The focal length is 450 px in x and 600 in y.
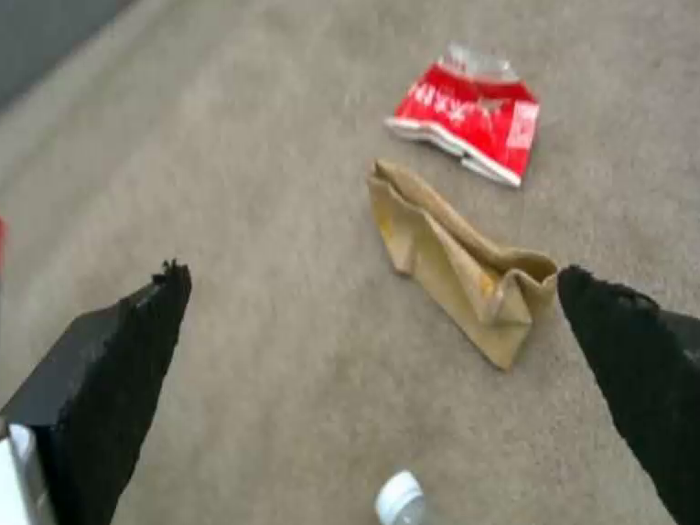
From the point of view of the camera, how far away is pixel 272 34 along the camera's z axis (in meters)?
0.686

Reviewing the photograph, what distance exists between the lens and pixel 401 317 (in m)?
0.403

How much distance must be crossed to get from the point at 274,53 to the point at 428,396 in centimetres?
46.5

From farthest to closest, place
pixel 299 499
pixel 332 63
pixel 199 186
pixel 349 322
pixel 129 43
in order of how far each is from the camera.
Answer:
1. pixel 129 43
2. pixel 332 63
3. pixel 199 186
4. pixel 349 322
5. pixel 299 499

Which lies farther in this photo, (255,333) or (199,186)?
(199,186)

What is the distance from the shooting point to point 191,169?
0.552 meters

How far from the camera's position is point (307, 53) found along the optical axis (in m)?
0.641

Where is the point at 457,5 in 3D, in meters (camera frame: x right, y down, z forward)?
(0.152, -0.275, 0.646)

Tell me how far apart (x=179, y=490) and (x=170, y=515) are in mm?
15

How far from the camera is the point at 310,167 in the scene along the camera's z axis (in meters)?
0.519

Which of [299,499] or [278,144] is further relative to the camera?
[278,144]

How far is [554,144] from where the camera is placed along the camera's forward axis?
482 mm

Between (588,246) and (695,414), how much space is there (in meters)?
0.368

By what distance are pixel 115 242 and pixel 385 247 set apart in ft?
1.025

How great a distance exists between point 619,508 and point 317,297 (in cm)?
26.8

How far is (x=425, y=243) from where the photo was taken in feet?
1.333

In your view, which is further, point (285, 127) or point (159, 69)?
point (159, 69)

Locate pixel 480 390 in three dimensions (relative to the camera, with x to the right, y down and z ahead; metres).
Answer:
(0.105, 0.077, 0.359)

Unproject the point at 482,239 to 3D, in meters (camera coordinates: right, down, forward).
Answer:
(0.112, -0.015, 0.380)

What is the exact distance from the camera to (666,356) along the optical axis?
3.43 inches

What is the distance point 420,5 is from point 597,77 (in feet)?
0.847

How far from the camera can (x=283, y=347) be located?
0.405 metres

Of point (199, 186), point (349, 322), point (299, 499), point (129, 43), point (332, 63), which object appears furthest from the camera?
point (129, 43)
